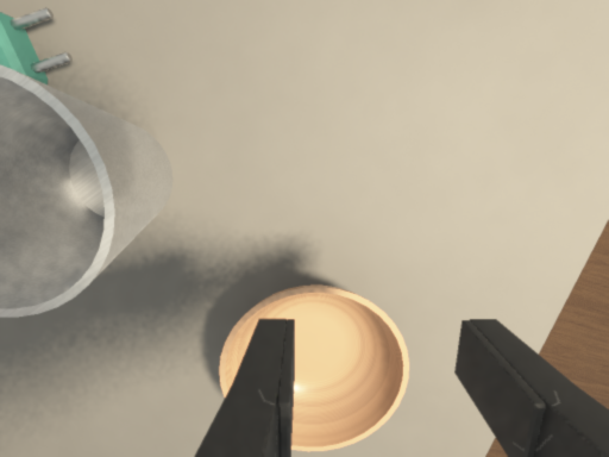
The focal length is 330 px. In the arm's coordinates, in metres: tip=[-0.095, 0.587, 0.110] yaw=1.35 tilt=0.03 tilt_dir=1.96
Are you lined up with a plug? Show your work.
Plug: at (23, 49)
Spot straight below the gripper: (335, 242)
Offset right in the image ≈ -0.149 m
Offset up in the image ≈ 0.097 m
Image right, in the arm's axes = (cos(yaw), sin(yaw)) = (cos(1.35), sin(1.35)) = (0.219, 0.976)
Image up, in the arm's axes = (-sin(yaw), cos(yaw)) = (-0.976, 0.219)
Move = offset right × image right + offset up × image up = -0.149 × (0.219, 0.976) + 0.097 × (-0.976, 0.219) = (-0.127, -0.124) m
New position = tip + move = (-0.095, 0.587) + (-0.127, -0.124) = (-0.222, 0.463) m
Length of the move = √((-0.127)² + (-0.124)²) = 0.177 m
Lined up (within 0.02 m)? 0.177 ≥ 0.02, so no
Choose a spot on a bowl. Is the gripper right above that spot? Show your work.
Bowl: at (331, 363)
Spot straight below the gripper: (335, 242)
Offset right in the image ≈ -0.002 m
Offset up in the image ≈ -0.076 m
Image right, in the arm's axes = (cos(yaw), sin(yaw)) = (cos(1.35), sin(1.35)) = (0.219, 0.976)
Image up, in the arm's axes = (-sin(yaw), cos(yaw)) = (-0.976, 0.219)
Move = offset right × image right + offset up × image up = -0.002 × (0.219, 0.976) + (-0.076) × (-0.976, 0.219) = (0.074, -0.019) m
New position = tip + move = (-0.095, 0.587) + (0.074, -0.019) = (-0.021, 0.568) m
Length of the move = √(0.074² + (-0.019)²) = 0.076 m
Lined up (within 0.02 m)? 0.076 ≥ 0.02, so no
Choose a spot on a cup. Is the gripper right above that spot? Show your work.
Cup: at (68, 192)
Spot straight below the gripper: (335, 242)
Offset right in the image ≈ -0.141 m
Offset up in the image ≈ 0.031 m
Image right, in the arm's axes = (cos(yaw), sin(yaw)) = (cos(1.35), sin(1.35)) = (0.219, 0.976)
Image up, in the arm's axes = (-sin(yaw), cos(yaw)) = (-0.976, 0.219)
Move = offset right × image right + offset up × image up = -0.141 × (0.219, 0.976) + 0.031 × (-0.976, 0.219) = (-0.061, -0.131) m
New position = tip + move = (-0.095, 0.587) + (-0.061, -0.131) = (-0.156, 0.456) m
Length of the move = √((-0.061)² + (-0.131)²) = 0.145 m
Lined up (within 0.02 m)? 0.145 ≥ 0.02, so no
